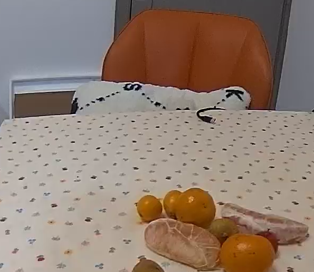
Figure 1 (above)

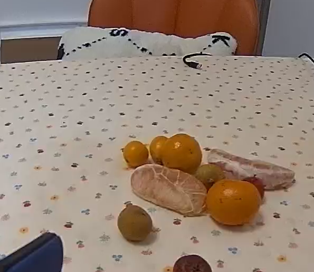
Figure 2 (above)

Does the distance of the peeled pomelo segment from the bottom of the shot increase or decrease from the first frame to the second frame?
increase
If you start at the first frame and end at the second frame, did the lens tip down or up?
down
